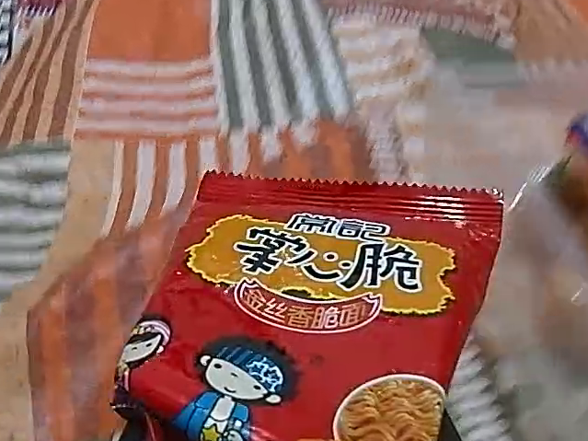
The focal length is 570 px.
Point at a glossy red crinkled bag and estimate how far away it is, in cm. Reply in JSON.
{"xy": [299, 335], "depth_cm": 10.8}
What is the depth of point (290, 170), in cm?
27.7
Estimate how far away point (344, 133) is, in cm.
29.7
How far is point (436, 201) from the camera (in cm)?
13.4
